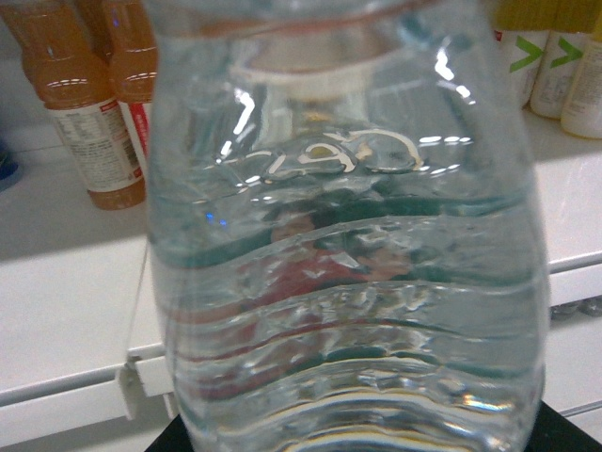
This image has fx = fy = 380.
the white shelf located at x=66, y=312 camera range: 0.283m
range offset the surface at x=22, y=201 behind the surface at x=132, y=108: 0.125m
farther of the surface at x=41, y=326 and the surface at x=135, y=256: the surface at x=135, y=256
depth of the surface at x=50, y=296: 0.298m
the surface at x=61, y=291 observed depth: 0.302m
